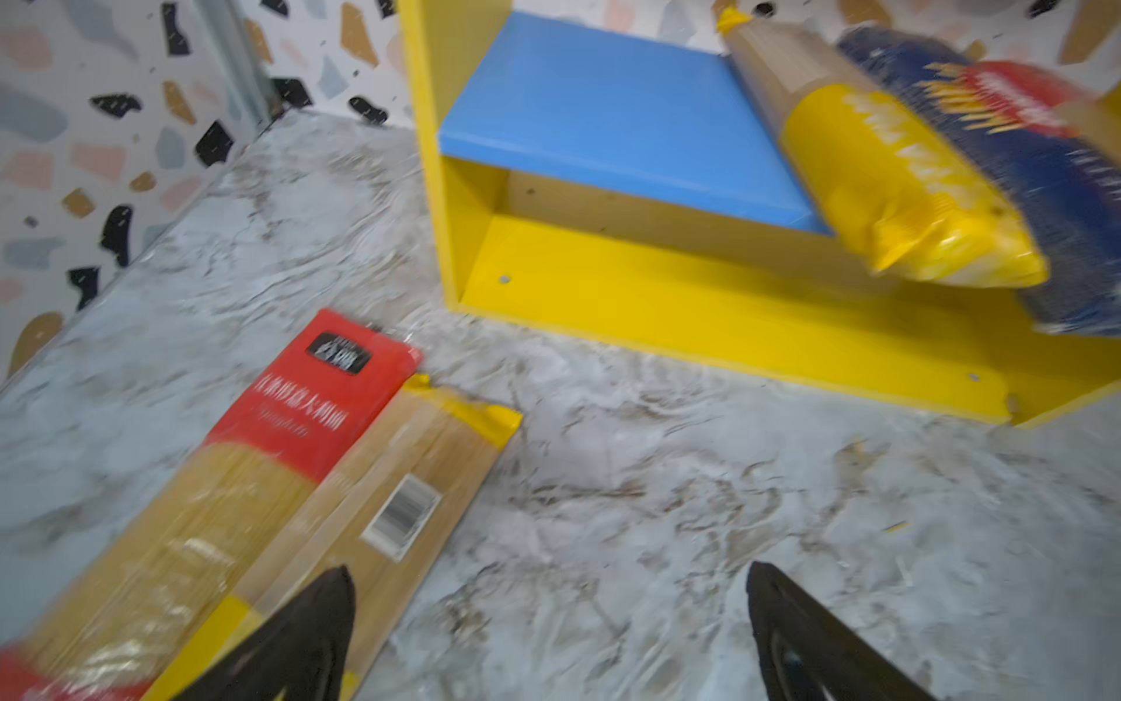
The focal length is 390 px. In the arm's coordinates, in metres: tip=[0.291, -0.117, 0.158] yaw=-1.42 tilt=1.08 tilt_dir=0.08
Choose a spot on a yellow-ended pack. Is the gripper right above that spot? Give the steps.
Yellow-ended pack: at (916, 212)
Going straight down, the gripper lands at: (512, 635)
Error right in the image ≈ 0.162 m
Error up in the image ≈ 0.139 m
Image right, in the arm's axes = (cos(yaw), sin(yaw)) = (cos(-1.42), sin(-1.42)) = (0.150, -0.989)
Image up, in the arm's axes = (-sin(yaw), cos(yaw)) = (0.989, 0.150)
Move = error right × image right + error up × image up = 0.162 × (0.150, -0.989) + 0.139 × (0.989, 0.150) = (0.162, -0.139) m
New position = tip + move = (0.291, -0.117) + (0.162, -0.139) = (0.453, -0.256) m
Distance to move = √(0.162² + (-0.139)²) = 0.213 m
Lined up (within 0.02 m)? 0.213 ≥ 0.02, so no
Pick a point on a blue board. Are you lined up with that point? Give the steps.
Blue board: at (585, 106)
Going straight down, the gripper lands at: (512, 635)
Error right in the image ≈ 0.026 m
Error up in the image ≈ 0.268 m
Image right, in the arm's axes = (cos(yaw), sin(yaw)) = (cos(-1.42), sin(-1.42)) = (0.150, -0.989)
Image up, in the arm's axes = (-sin(yaw), cos(yaw)) = (0.989, 0.150)
Move = error right × image right + error up × image up = 0.026 × (0.150, -0.989) + 0.268 × (0.989, 0.150) = (0.269, 0.014) m
New position = tip + move = (0.291, -0.117) + (0.269, 0.014) = (0.560, -0.103) m
Distance to move = √(0.269² + 0.014²) = 0.269 m
Lined up (within 0.02 m)? 0.269 ≥ 0.02, so no
